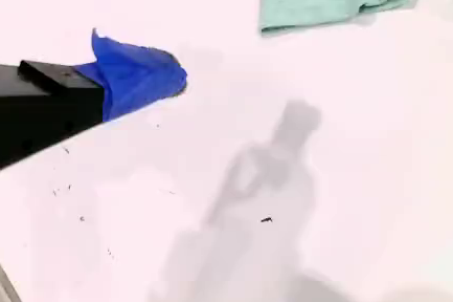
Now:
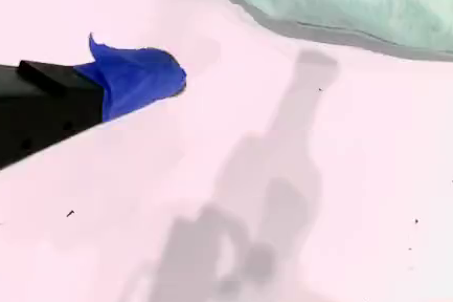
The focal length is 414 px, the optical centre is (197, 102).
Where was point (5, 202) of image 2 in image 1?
[187, 167]
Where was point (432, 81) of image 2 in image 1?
out of view
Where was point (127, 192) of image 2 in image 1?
[399, 231]
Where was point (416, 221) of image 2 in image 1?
out of view
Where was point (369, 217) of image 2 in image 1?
out of view
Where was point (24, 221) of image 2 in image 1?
[215, 201]
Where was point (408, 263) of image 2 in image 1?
out of view
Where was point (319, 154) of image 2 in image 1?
out of view
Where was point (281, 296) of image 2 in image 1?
out of view
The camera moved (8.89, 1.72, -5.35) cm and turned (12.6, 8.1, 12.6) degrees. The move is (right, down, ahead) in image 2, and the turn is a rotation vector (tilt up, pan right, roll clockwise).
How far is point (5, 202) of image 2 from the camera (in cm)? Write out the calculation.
In image 1: (187, 167)
Lens distortion: small
Corrected for the turn = (187, 167) rotated by (-12.6, -8.1, -12.6) degrees = (152, 273)
Shift in x = 152 - 5 = 147 px
Pixels from centre = 152 - 197 = -45 px
Depth = (focal length * move right - pixels from centre * move ahead) / shift = (414 * 8.89 - (-45) * (-5.35)) / 147 = (3680.46 - 240.75) / 147 = 3439.71 / 147 = 23.4 cm
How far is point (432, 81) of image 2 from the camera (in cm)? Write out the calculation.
In image 1: out of view, so can't triangulate
Depth by eye: about 12.3 cm
